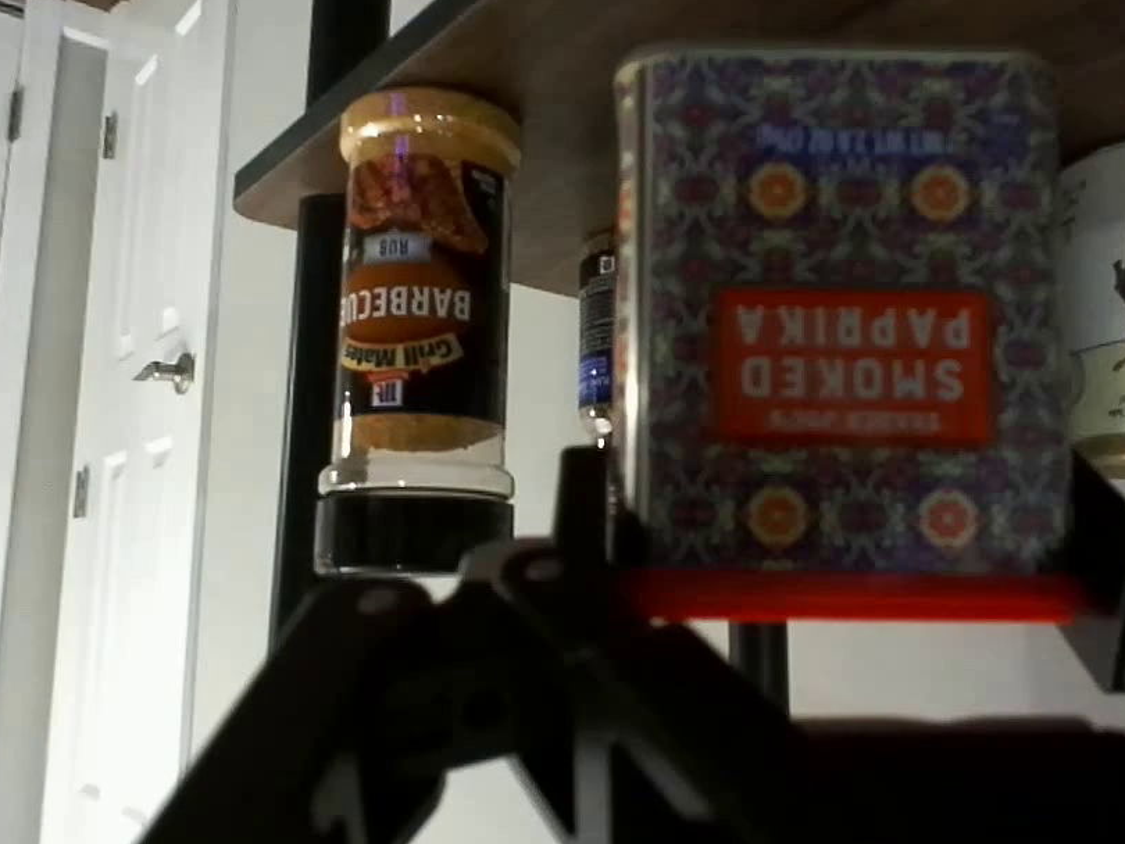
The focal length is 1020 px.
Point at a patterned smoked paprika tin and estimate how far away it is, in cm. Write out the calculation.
Position in the image: (843, 443)
Opposite edges: (840, 50), (840, 615)
Span in the image = 615 - 50 = 565 px
Actual span ≈ 7.7 cm
Distance = focal length × actual span / span in the image = 1020 × 7.7 / 565 = 13.9 cm
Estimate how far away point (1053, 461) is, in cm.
13.7
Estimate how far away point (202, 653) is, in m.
1.459
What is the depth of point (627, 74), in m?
0.145
